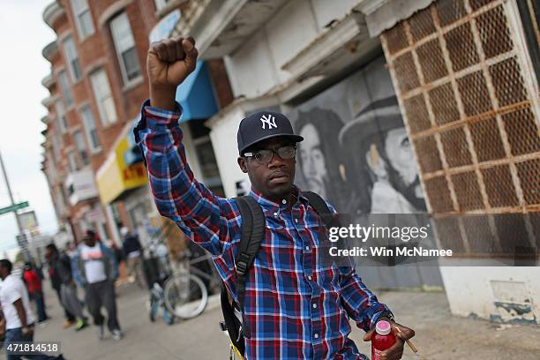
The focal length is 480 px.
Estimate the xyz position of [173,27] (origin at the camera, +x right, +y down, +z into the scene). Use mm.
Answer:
(-1814, -2858, 9094)

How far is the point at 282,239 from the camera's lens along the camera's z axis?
1.94 meters

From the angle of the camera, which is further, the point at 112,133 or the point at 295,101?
the point at 112,133

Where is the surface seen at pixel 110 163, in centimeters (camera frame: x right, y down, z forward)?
(-517, -53, 1573)

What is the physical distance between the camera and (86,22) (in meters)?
18.3

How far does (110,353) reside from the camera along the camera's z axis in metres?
7.31

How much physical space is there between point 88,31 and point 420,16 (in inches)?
654

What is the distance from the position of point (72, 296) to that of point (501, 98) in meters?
9.48

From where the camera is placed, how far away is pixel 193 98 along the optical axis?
9.59 metres

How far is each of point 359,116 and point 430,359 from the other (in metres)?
3.26

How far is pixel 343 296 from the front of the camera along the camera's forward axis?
87.4 inches

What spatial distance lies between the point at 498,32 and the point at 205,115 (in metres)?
6.74

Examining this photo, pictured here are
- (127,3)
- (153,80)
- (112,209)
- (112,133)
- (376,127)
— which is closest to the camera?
(153,80)

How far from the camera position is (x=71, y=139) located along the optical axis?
29.5m

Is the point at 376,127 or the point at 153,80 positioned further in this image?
the point at 376,127

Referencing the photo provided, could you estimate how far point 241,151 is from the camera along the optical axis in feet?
6.53

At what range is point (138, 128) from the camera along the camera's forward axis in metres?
1.65

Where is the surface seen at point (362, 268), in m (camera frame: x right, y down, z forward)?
(1.28, 1.23, 6.72)

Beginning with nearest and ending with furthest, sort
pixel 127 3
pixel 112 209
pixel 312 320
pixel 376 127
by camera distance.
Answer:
1. pixel 312 320
2. pixel 376 127
3. pixel 127 3
4. pixel 112 209

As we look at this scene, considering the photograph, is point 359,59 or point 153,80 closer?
point 153,80

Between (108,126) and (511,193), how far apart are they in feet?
54.2

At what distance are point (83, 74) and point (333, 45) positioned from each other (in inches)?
637

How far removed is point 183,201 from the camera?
67.7 inches
